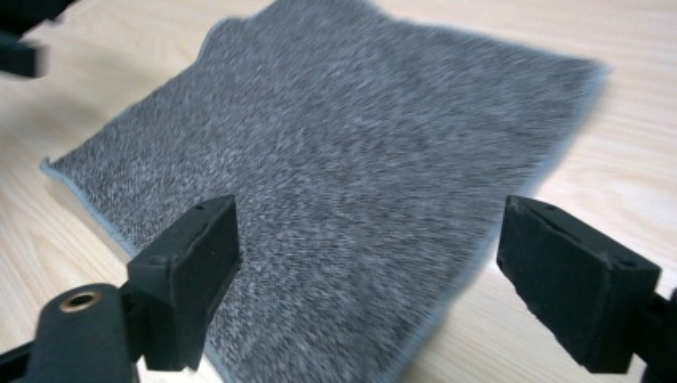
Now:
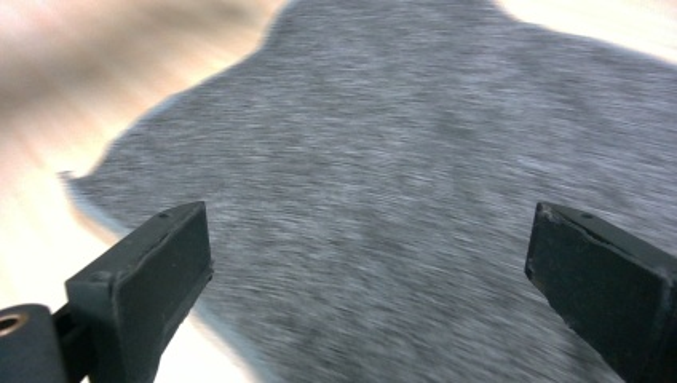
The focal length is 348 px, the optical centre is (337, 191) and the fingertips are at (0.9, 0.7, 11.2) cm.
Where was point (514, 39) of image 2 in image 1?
[380, 32]
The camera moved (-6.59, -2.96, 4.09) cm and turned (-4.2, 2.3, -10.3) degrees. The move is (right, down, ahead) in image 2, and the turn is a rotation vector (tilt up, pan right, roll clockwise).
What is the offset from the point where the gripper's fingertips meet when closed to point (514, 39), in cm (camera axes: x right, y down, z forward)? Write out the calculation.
In image 1: (380, 32)
Lens distortion: small
With the camera's turn undone = (380, 32) rotated by (4.2, -2.3, 10.3) degrees = (398, 11)
Parallax in x = 398 - 514 = -116 px
Pixels from centre = 398 - 337 = 61 px
Depth = (focal length * move right - pixels from centre * move ahead) / parallax = (348 * (-6.59) - 61 * 4.09) / (-116) = (-2293.32 - 249.49) / (-116) = -2542.81 / (-116) = 21.9 cm
Right of the camera = (x - centre x) * depth / focal length = (514 - 337) * 21.9 / 348 = 11.1 cm
Down from the camera = (y - centre y) * depth / focal length = (39 - 191) * 21.9 / 348 = -9.6 cm
Offset = (right, down, depth) - fingertips = (11.1, -9.6, 21.9) - (0.9, 0.7, 11.2) = (10.2, -10.3, 10.7) cm
Between the fingers? no
